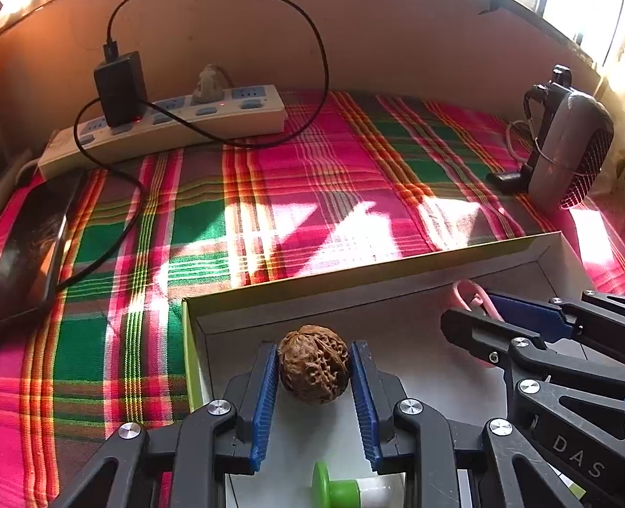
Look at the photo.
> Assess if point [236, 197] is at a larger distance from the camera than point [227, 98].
no
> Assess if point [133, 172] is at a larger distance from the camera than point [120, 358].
yes
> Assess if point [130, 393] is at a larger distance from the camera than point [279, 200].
no
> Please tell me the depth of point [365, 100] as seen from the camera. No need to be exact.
35 cm
